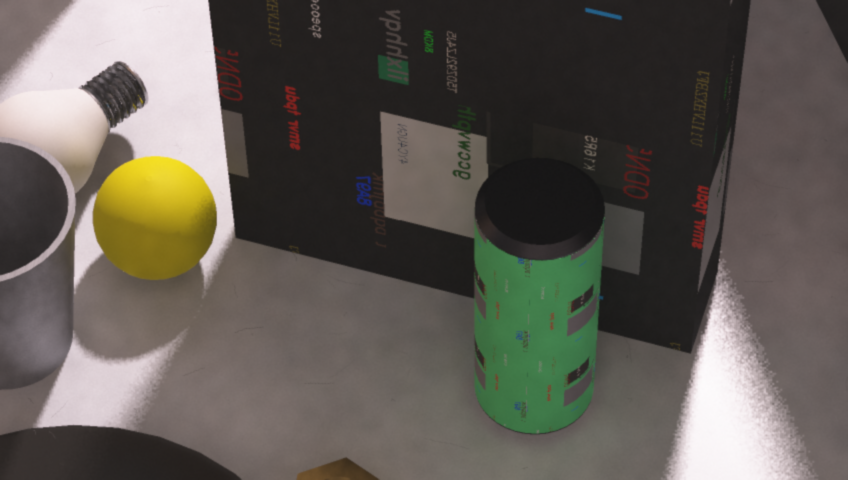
Is the can small enough across to fit a 20 mm opening?
no

Looking at the picture, what's the actual width of the ball? I need it in millimetres.
56 mm

